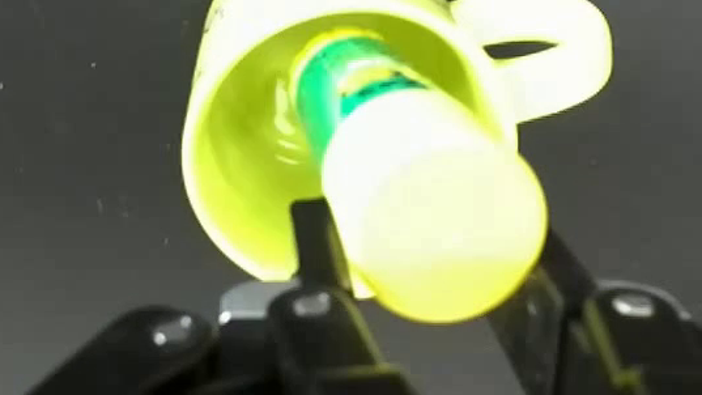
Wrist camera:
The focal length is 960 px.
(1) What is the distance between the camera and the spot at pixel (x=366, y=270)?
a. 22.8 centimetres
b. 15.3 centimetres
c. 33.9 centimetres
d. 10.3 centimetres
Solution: b
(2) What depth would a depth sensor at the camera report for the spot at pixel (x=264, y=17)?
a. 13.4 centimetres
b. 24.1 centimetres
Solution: b
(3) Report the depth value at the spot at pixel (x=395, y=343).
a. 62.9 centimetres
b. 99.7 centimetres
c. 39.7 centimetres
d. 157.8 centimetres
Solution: c
